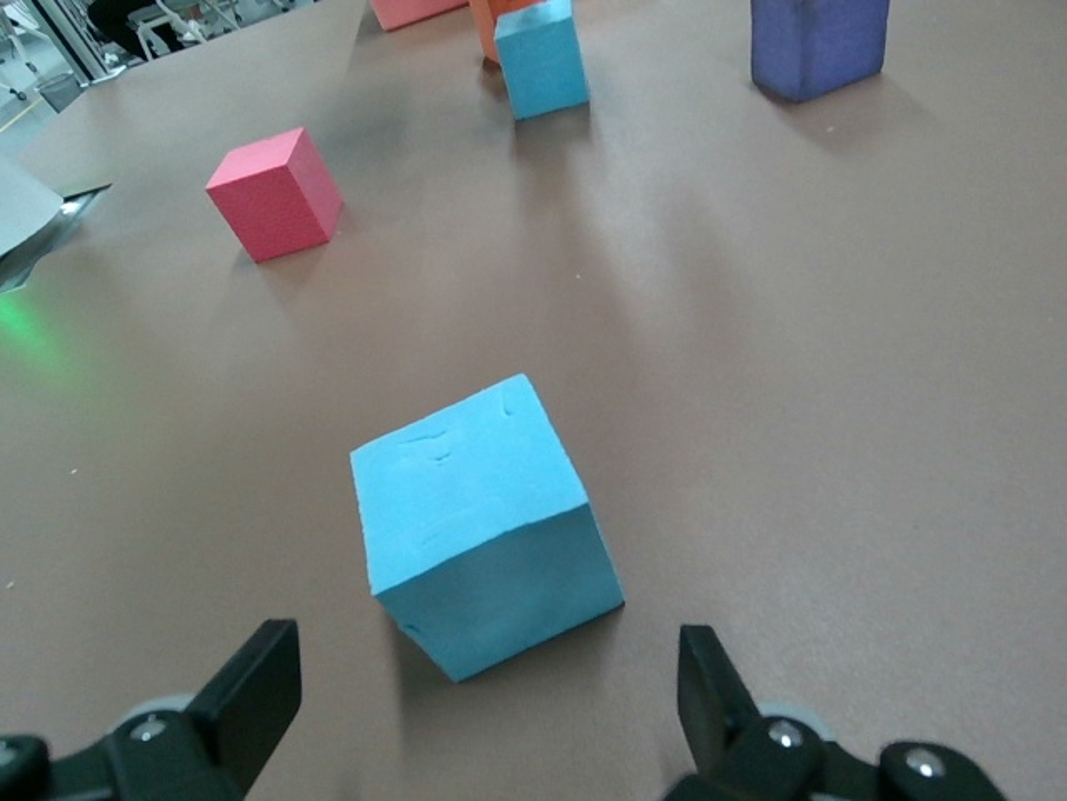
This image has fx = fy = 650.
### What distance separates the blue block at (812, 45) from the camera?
38.4 cm

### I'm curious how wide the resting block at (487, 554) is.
6.3 cm

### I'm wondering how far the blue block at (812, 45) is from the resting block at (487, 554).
37.4 cm

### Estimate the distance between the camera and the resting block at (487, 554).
17.8 cm

